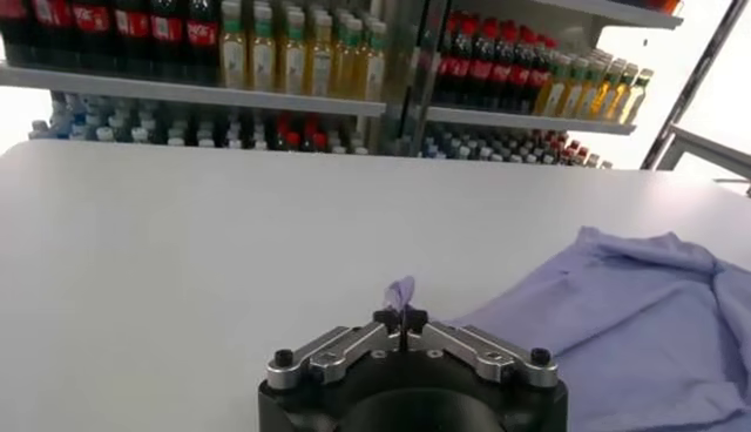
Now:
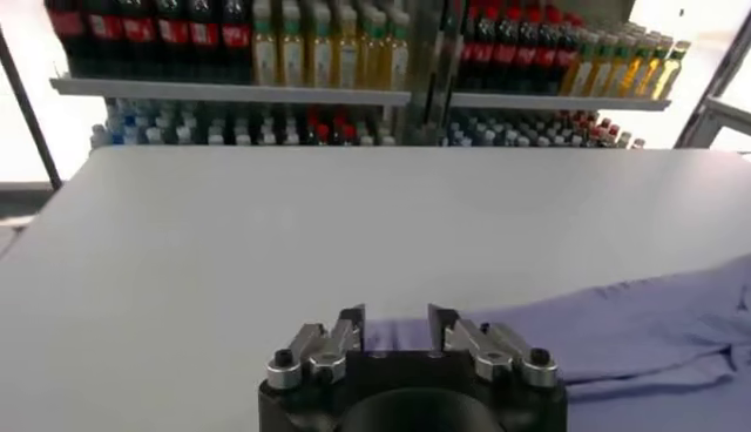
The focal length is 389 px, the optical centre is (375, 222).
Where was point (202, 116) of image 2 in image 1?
[163, 119]
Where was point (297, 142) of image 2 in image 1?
[265, 148]
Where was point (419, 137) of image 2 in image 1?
[393, 150]
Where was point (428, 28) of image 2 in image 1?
[405, 40]
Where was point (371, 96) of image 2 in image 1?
[345, 106]
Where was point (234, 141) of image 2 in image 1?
[195, 144]
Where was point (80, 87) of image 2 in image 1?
[20, 78]
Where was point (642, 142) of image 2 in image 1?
[609, 165]
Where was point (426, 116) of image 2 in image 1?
[401, 129]
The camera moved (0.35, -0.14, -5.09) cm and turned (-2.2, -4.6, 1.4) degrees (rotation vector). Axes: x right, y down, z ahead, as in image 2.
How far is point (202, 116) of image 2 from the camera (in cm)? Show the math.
Same point in image 1: (163, 119)
Lens distortion: small
Corrected for the turn = (163, 119) rotated by (2.2, 4.6, -1.4) degrees = (197, 112)
Shift in x = 197 − 202 = -5 px, too small to triangulate
Depth by eye ≈ 115.2 cm
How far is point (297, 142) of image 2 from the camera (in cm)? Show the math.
Same point in image 1: (265, 148)
Lens distortion: small
Corrected for the turn = (265, 148) rotated by (2.2, 4.6, -1.4) degrees = (295, 136)
Shift in y = 136 − 142 = -6 px, too small to triangulate
Depth by eye ≈ 111.6 cm
